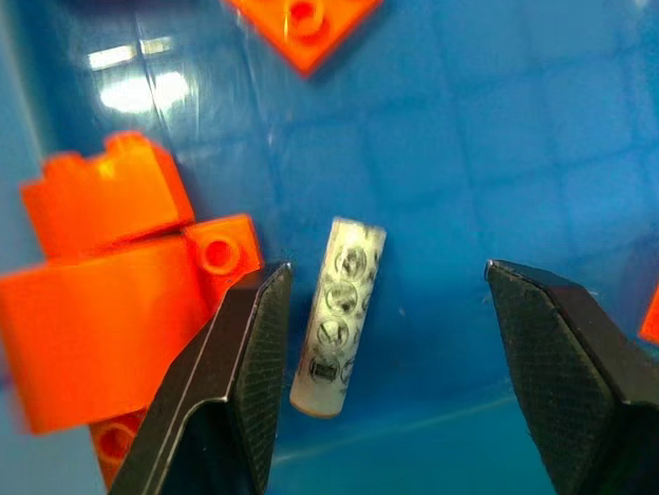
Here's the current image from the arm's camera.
**Question:** quick check: the battery near 337,316 or the surface at 580,403 closer to cam?
**Answer:** surface at 580,403

**Question:** Work out whether the surface at 579,163 or the surface at 529,314 is the more distant one.
**Answer:** surface at 579,163

**Question:** Please tell me the depth of the surface at 320,157 as seen from the camera. In centimetres, please.
**Answer:** 11.5

**Question:** Camera distance of the surface at 620,55 in centimetres?
**Answer:** 12.8

**Question:** The surface at 415,307 is less than 5 cm from camera, true? True or false?
**Answer:** false

**Question:** The surface at 51,323 is how far from the camera in centimetres?
**Answer:** 7.8

